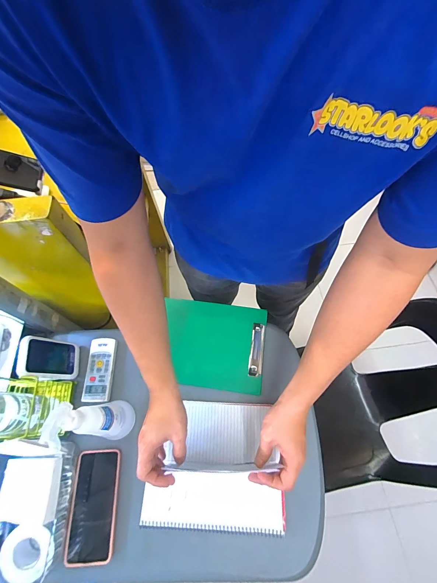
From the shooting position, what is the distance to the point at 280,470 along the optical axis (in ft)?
1.323

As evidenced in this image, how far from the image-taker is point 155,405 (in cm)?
42.0

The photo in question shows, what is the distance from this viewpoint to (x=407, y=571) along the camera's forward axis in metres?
0.999

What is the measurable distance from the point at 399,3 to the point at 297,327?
3.426 ft

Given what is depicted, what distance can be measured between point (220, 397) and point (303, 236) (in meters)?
0.376

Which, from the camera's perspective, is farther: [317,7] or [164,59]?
[164,59]

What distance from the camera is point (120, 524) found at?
478mm

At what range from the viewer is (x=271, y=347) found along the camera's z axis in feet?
2.001

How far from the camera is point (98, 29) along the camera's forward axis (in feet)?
0.536

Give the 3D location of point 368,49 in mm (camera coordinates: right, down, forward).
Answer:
(88, -142, 160)

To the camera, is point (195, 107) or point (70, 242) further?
point (70, 242)

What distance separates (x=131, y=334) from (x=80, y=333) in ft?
0.963

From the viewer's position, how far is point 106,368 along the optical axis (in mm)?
578

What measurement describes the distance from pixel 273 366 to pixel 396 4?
1.824 feet

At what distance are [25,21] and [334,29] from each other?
0.583ft

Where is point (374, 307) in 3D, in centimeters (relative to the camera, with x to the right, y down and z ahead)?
(19.6, 2.0, 34.1)

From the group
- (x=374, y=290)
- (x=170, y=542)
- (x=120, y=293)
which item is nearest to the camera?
(x=374, y=290)

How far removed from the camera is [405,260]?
307mm

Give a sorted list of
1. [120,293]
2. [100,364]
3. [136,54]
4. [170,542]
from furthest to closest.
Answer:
1. [100,364]
2. [170,542]
3. [120,293]
4. [136,54]

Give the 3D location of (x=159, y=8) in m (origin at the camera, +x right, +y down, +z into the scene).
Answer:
(-0.033, -0.160, 0.154)

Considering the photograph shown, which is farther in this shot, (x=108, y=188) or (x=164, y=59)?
(x=108, y=188)

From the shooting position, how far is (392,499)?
1.032 m

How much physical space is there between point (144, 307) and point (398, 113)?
34.7 centimetres
